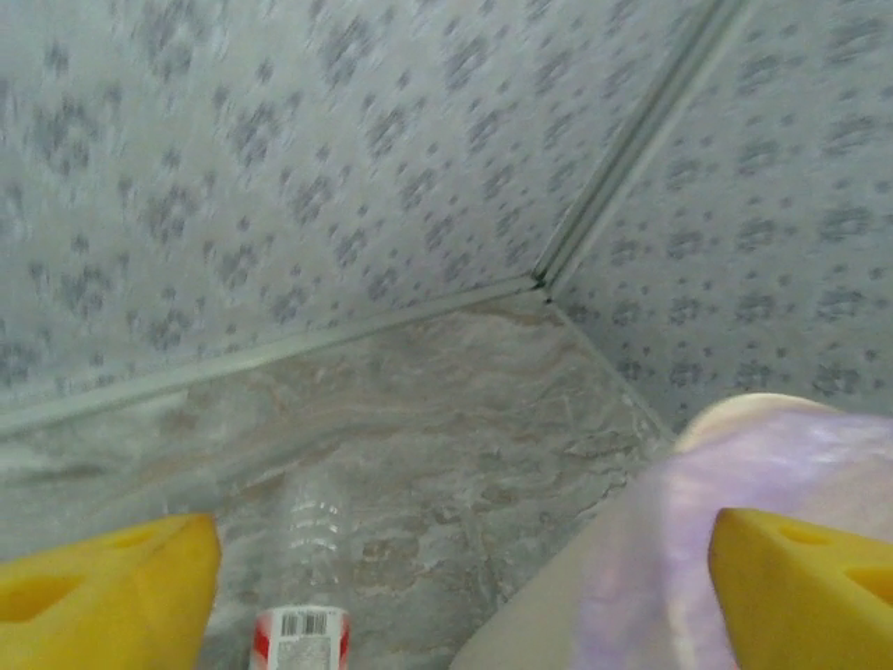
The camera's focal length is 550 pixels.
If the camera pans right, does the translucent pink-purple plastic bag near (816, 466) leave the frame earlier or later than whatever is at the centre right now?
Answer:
Later.
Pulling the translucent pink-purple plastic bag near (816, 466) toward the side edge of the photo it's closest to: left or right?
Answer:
Right.
